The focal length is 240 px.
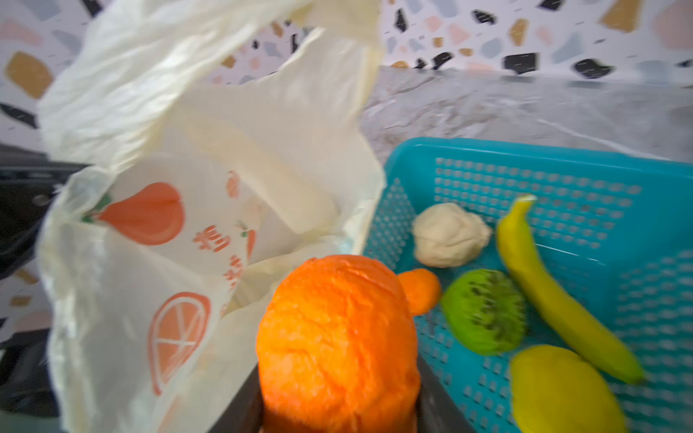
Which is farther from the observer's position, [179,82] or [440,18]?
[440,18]

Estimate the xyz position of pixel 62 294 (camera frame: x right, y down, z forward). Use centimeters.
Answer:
(-12.5, 3.4, 10.9)

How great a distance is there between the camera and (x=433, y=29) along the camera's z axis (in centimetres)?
49.7

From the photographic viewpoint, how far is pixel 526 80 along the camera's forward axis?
42.6 cm

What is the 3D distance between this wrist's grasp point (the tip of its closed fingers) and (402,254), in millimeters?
242

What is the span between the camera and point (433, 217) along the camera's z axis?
0.275 meters

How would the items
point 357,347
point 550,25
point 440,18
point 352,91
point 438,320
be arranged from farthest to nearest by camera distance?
1. point 440,18
2. point 550,25
3. point 438,320
4. point 352,91
5. point 357,347

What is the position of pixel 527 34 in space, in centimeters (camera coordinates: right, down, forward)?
(31.5, -28.4, 40.7)

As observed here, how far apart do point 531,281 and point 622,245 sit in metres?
0.086

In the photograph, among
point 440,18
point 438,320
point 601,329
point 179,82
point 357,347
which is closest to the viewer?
point 357,347

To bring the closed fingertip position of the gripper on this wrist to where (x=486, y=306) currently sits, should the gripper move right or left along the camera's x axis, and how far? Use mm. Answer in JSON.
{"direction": "right", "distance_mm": 127}

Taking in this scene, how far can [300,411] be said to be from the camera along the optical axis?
6.0 cm

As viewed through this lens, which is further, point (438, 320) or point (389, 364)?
point (438, 320)

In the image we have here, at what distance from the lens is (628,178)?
19.9 centimetres

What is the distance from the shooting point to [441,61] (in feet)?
1.747

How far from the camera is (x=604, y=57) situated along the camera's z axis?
368mm

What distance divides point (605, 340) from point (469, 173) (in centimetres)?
17.3

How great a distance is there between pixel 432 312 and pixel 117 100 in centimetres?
31.0

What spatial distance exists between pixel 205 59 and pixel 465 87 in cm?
49.9

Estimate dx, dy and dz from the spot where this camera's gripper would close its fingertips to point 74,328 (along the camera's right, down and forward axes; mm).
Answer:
(-118, -3, 14)

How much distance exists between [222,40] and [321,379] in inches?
4.50

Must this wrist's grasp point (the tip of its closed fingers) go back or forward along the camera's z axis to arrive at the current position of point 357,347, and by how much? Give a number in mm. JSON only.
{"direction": "back", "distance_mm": 33}

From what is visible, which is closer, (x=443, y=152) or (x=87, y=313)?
(x=87, y=313)

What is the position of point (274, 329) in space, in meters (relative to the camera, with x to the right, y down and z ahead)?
(-0.019, 0.030, 0.069)

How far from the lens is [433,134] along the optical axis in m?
0.432

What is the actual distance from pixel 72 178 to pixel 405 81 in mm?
569

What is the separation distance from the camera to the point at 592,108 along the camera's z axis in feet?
1.144
